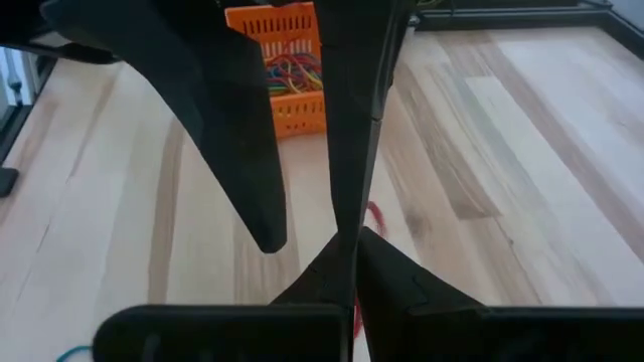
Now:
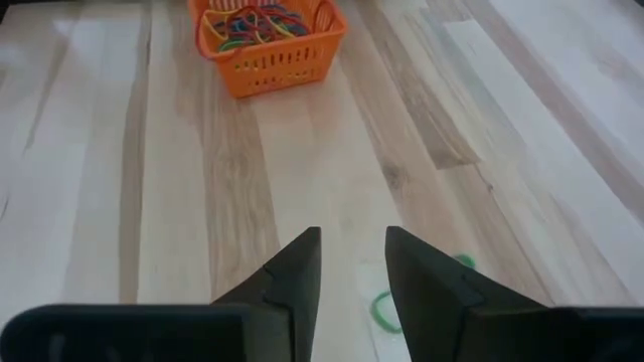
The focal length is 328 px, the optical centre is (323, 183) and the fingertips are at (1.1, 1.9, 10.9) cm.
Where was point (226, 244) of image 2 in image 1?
[252, 286]
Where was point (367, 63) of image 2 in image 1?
[392, 113]
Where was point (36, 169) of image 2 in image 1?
[77, 198]
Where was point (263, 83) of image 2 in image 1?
[294, 128]
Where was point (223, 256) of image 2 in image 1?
[249, 298]
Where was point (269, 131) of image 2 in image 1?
[296, 173]
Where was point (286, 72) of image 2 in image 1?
[316, 120]
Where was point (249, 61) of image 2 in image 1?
[282, 108]
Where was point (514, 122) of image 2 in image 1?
[533, 177]
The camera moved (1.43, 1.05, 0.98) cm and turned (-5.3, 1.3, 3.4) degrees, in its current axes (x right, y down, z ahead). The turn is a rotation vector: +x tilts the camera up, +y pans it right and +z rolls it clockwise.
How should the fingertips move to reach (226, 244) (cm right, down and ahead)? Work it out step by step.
Same point in image 1: (252, 286)
Lens distortion: small
With the camera's turn undone = (252, 286) rotated by (5.3, -1.3, -3.4) degrees = (251, 258)
Parallax in x = 251 - 226 = 25 px
Pixels from centre = 251 - 323 = -72 px
Depth = (focal length · move right - pixels from centre · move ahead) / parallax = (328 · 1.43 - (-72) · 0.98) / 25 = (469.04 - (-70.56)) / 25 = 539.6 / 25 = 21.6 cm
Right of the camera = (x - centre x) · depth / focal length = (226 - 323) · 21.6 / 328 = -6.4 cm
Down from the camera = (y - centre y) · depth / focal length = (244 - 183) · 21.6 / 328 = 4.0 cm
Offset = (right, down, depth) - fingertips = (-6.4, 4.0, 21.6) - (1.1, 1.9, 10.9) = (-7.5, 2.1, 10.7) cm
Would the fingertips close on that exact spot? no
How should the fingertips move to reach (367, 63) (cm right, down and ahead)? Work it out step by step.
Same point in image 1: (392, 113)
Lens distortion: small, but the point shifts too little to triangulate reliably
Depth ≈ 32.1 cm
Right of the camera = (x - centre x) · depth / focal length = (367 - 323) · 32.1 / 328 = 4.3 cm
Down from the camera = (y - centre y) · depth / focal length = (63 - 183) · 32.1 / 328 = -11.7 cm
Offset = (right, down, depth) - fingertips = (4.3, -11.7, 32.1) - (1.1, 1.9, 10.9) = (3.2, -13.6, 21.2) cm
Would the fingertips close on that exact spot? no
